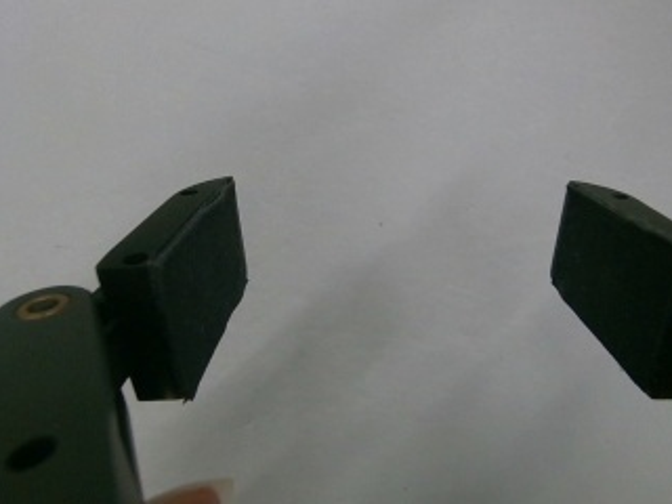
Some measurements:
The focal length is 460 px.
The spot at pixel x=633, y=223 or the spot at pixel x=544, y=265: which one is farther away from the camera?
The spot at pixel x=544, y=265.
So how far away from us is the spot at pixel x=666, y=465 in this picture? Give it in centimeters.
Approx. 11.7 cm.
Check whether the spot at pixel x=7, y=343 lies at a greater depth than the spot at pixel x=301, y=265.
No.
